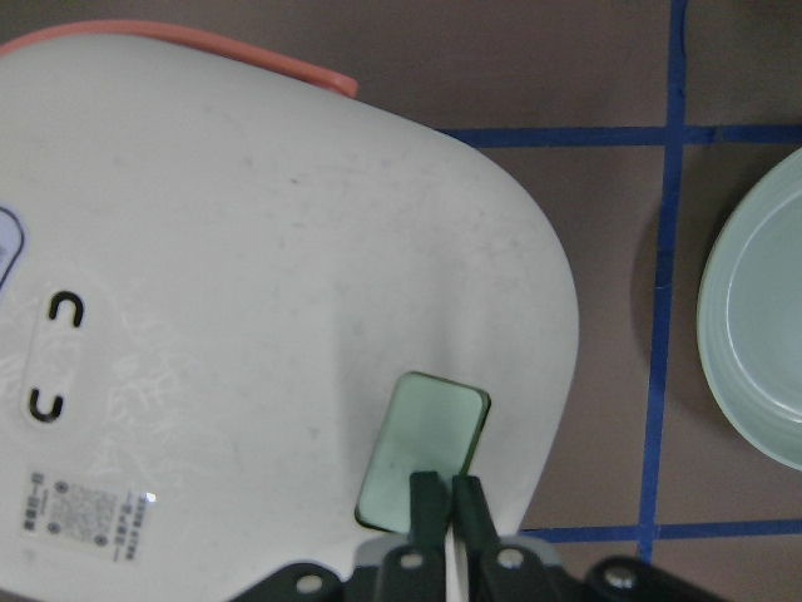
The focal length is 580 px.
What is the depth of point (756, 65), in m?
0.307
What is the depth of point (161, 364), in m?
0.137
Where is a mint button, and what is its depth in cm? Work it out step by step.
Location: (419, 440)
Edge pixels: (377, 442), (464, 472)
Apparent size = sqrt((464 - 377)**2 + (472 - 442)**2) = 92 px
Physical size ~ 2.4 cm
Distance from the camera = focal length * physical size / apparent size = 580 * 2.4 / 92 = 15.1 cm
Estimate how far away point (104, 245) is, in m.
0.132
